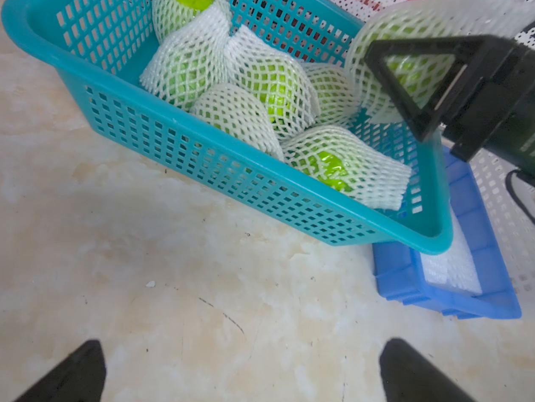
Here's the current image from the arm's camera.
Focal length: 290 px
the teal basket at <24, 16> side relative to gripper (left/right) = left
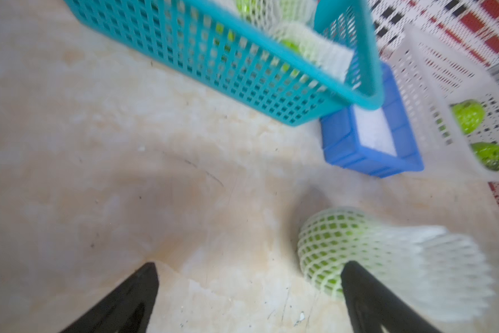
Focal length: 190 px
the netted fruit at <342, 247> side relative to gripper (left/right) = right
